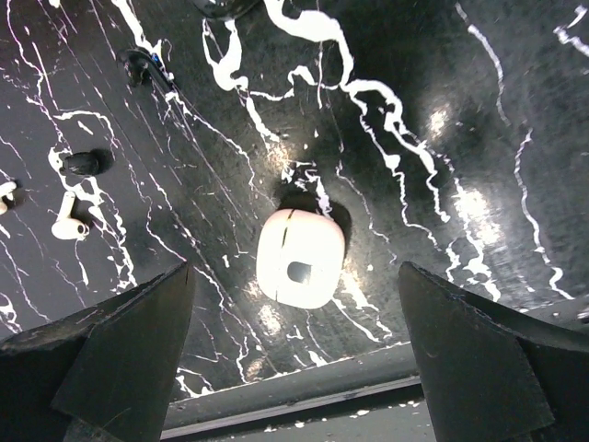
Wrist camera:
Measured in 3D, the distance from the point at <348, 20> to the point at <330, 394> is 24 cm.
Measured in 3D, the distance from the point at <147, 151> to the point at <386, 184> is 13 cm.
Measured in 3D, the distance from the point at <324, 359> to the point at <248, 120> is 15 cm.
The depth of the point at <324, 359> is 23 cm.
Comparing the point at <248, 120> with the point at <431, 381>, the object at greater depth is the point at <248, 120>.
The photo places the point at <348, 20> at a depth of 16 cm.
